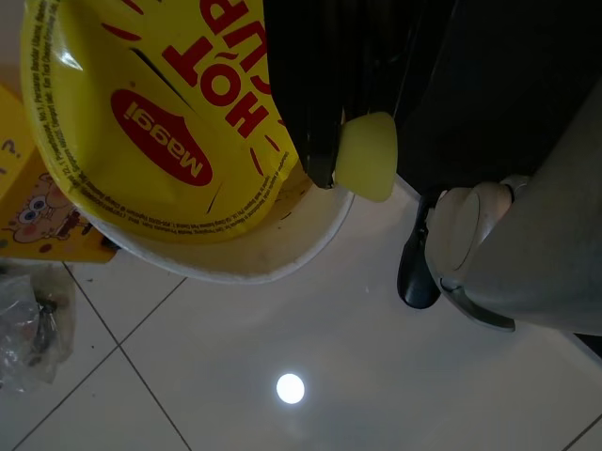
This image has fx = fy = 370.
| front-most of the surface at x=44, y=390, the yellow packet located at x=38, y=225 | The yellow packet located at x=38, y=225. |
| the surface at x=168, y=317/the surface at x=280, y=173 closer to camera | The surface at x=280, y=173. |
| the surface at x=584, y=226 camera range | 14.7 cm. |
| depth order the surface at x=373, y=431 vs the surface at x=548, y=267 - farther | The surface at x=373, y=431. |
